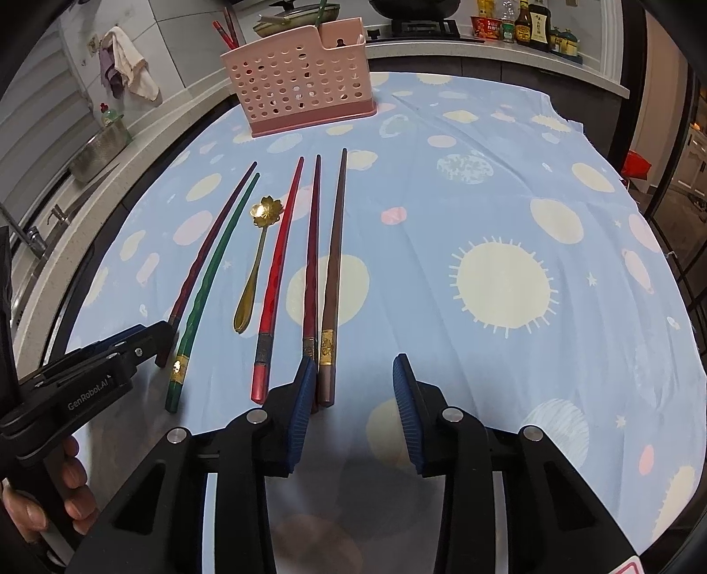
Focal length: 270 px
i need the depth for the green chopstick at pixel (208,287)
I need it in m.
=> 0.184 meters
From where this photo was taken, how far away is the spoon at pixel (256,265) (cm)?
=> 18.7 centimeters
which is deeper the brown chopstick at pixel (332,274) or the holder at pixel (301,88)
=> the holder
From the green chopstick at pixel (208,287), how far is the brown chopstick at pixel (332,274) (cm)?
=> 9.7 centimeters
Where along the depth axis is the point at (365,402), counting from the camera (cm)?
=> 12.5 centimeters
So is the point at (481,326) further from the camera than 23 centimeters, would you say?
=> no
